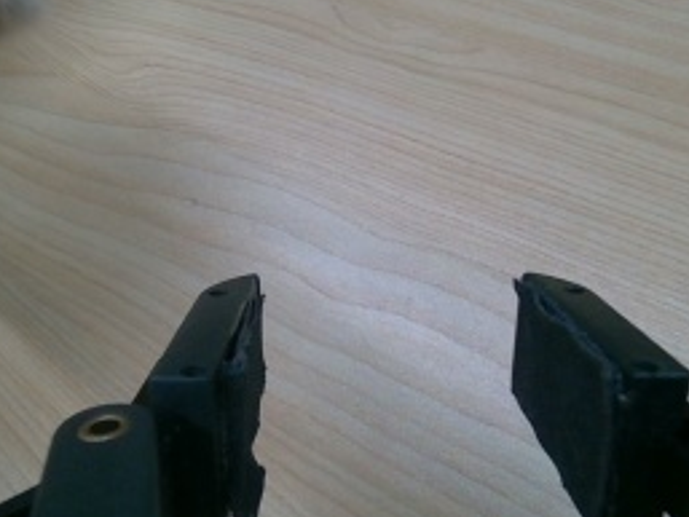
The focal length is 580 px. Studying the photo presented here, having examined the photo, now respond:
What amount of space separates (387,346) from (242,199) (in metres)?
0.08

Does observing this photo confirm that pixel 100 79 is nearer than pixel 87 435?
No

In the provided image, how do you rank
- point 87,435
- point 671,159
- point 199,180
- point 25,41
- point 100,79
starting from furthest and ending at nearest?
1. point 25,41
2. point 100,79
3. point 199,180
4. point 671,159
5. point 87,435

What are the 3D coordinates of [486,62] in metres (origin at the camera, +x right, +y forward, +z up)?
(0.057, 0.237, 0.078)

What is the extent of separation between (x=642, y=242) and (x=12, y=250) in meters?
0.22

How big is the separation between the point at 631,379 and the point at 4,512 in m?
0.07

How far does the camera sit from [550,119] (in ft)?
0.70

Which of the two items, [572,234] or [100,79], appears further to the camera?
[100,79]

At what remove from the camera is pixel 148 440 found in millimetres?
63

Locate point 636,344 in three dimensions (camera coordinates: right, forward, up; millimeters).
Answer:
(38, 76, -11)

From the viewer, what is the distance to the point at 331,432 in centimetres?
16.1

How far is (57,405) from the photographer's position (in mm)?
178

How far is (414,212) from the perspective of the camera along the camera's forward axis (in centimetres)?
20.0

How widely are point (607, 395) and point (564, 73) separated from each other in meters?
0.19

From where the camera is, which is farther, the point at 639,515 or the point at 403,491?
the point at 403,491

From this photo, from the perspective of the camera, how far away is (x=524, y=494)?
0.14 metres

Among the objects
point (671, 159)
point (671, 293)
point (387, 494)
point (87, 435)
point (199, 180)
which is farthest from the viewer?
point (199, 180)

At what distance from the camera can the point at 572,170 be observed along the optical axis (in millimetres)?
200

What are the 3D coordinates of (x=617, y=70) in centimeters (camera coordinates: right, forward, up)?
(10.4, 22.3, 7.1)

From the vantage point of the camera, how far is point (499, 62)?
23.6 centimetres

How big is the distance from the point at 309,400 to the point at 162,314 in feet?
0.20

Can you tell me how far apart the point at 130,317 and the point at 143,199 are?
52 millimetres

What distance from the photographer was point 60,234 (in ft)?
0.72
